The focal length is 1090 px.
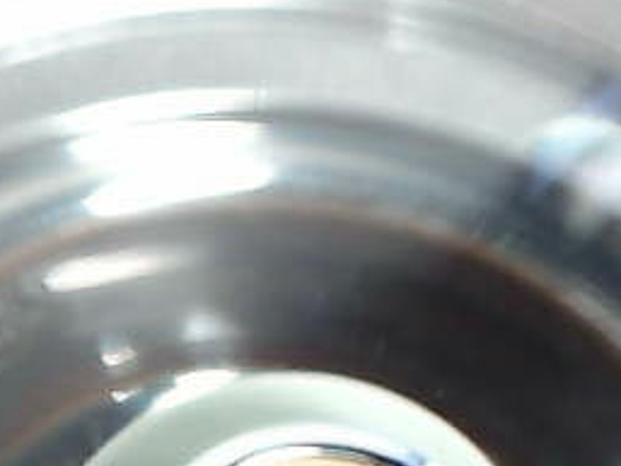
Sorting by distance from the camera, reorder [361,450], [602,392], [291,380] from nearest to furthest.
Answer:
[361,450] → [291,380] → [602,392]

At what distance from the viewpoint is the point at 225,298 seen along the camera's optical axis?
191 millimetres

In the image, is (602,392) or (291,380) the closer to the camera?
(291,380)

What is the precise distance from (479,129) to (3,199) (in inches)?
3.14

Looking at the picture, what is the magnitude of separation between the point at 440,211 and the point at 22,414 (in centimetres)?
7.9

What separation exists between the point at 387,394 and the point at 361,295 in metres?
0.056

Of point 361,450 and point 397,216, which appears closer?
point 361,450

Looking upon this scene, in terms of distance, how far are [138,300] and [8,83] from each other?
0.042 meters

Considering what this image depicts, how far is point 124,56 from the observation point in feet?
0.633

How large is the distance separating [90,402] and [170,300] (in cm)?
2.2

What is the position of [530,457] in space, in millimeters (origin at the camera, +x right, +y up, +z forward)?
(38, -39, 186)

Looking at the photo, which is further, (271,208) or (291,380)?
(271,208)

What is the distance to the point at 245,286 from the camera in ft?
0.626

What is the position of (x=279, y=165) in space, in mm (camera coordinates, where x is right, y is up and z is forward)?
(-5, 11, 189)

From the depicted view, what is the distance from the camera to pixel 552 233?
7.26 inches

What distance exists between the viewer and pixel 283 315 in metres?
0.191

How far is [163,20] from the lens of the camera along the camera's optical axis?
0.197 meters

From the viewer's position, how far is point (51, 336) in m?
0.187

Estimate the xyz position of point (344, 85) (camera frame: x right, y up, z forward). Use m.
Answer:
(0.006, 0.025, 0.192)

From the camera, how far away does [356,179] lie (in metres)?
0.189

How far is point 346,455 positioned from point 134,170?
9.2cm

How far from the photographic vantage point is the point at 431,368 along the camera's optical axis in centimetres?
19.0

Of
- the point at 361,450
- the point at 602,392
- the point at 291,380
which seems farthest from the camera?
the point at 602,392
